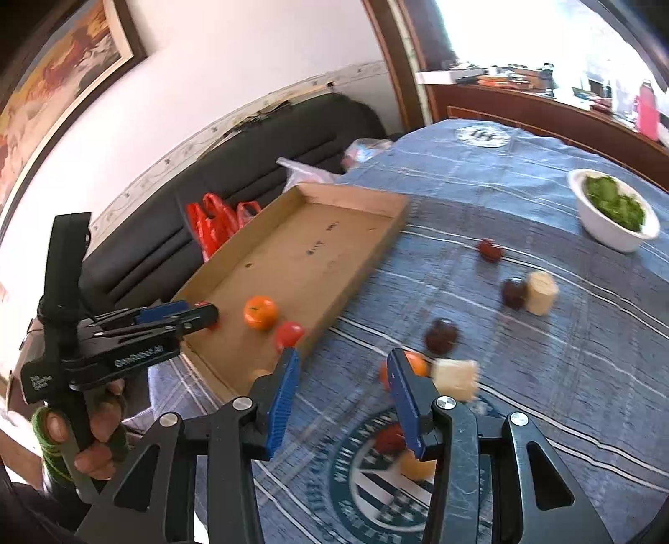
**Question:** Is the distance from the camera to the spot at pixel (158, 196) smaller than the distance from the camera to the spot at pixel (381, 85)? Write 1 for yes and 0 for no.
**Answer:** 1

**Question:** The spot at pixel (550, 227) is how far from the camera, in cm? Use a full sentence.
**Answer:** The photo places the spot at pixel (550, 227) at a depth of 22.0 cm.

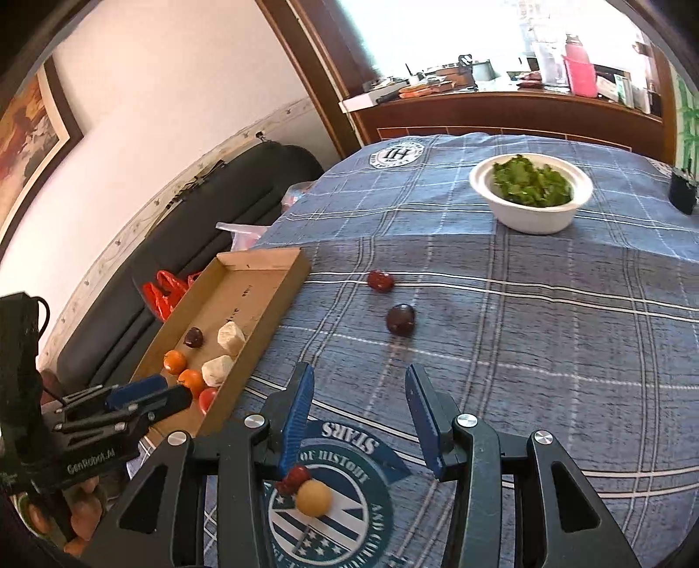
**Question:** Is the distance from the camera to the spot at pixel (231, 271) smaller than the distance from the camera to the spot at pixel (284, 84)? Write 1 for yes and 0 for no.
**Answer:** 1

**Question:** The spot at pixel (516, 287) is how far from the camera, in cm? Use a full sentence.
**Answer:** The photo places the spot at pixel (516, 287) at a depth of 21.7 cm.

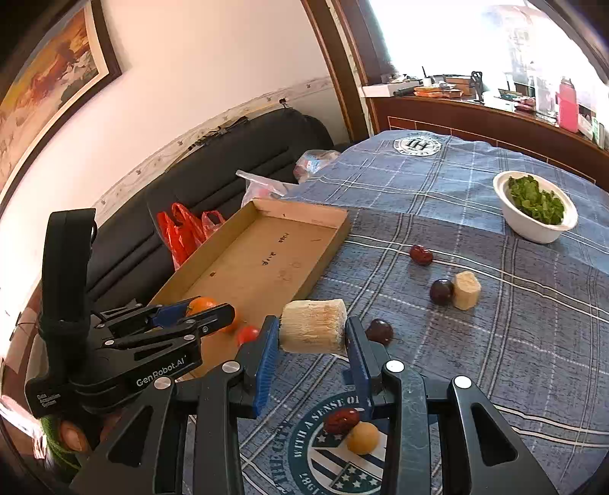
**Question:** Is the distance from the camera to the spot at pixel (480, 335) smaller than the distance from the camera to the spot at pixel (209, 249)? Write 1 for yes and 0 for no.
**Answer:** 1

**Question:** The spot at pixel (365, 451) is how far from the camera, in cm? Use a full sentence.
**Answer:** The photo places the spot at pixel (365, 451) at a depth of 13.5 cm.

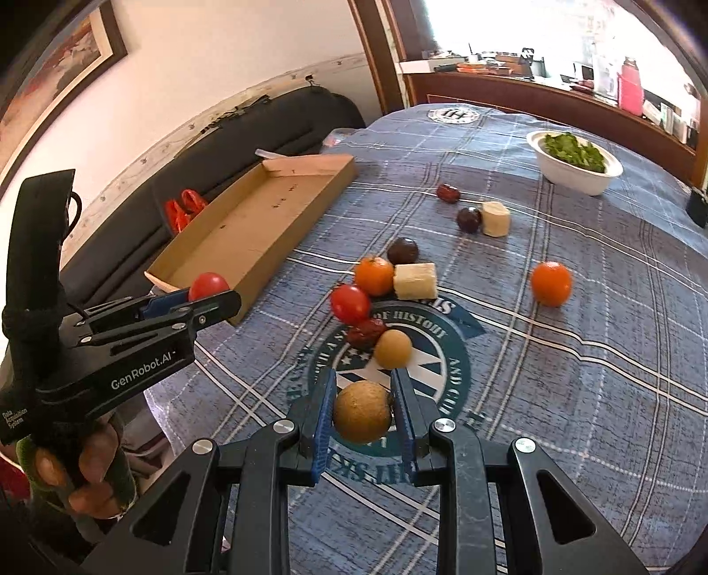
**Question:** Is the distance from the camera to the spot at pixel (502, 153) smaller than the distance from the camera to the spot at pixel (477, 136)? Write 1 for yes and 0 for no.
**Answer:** 1

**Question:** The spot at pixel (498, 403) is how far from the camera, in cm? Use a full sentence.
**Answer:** The photo places the spot at pixel (498, 403) at a depth of 15.6 cm.

